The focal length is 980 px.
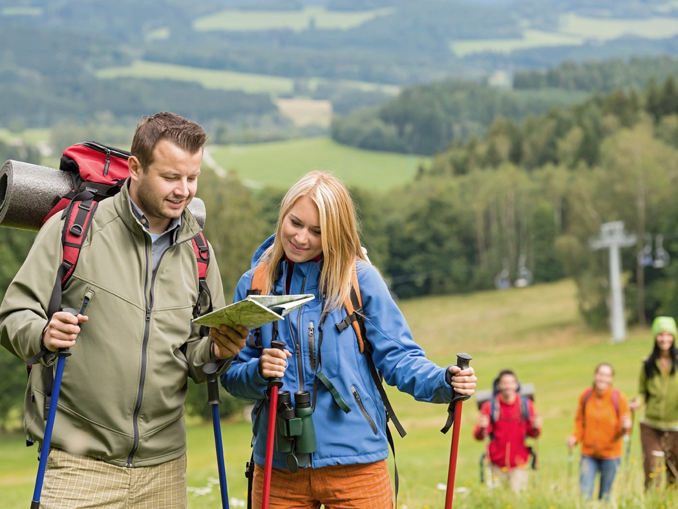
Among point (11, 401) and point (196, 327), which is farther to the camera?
point (11, 401)

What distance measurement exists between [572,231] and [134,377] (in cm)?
7643

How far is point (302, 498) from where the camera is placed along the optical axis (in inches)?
160

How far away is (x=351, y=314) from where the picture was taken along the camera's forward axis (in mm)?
4054

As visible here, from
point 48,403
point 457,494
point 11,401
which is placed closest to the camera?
point 48,403

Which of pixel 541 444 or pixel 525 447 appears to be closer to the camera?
pixel 525 447

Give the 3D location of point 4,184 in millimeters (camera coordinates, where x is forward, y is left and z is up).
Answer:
(4057, 1388, 289)

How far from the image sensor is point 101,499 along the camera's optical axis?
3.82 m

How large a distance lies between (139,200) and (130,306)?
44 centimetres

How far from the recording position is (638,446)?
27773 millimetres

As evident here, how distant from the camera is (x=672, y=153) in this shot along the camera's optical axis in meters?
79.6

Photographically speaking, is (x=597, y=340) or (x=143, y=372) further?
(x=597, y=340)

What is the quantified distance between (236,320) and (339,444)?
720 mm

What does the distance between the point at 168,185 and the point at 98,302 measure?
531mm

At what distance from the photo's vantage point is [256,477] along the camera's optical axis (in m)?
4.19

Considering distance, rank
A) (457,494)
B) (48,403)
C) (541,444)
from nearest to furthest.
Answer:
(48,403)
(457,494)
(541,444)

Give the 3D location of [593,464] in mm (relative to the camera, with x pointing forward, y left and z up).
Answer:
(10168, -2654, -2182)

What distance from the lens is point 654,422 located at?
1053 centimetres

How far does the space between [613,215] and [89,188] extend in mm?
75676

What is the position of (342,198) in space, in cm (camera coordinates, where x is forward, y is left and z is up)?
(409, -2, 23)

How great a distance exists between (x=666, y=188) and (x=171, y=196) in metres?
76.6

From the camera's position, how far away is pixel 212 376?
12.9ft

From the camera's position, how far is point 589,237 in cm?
7560
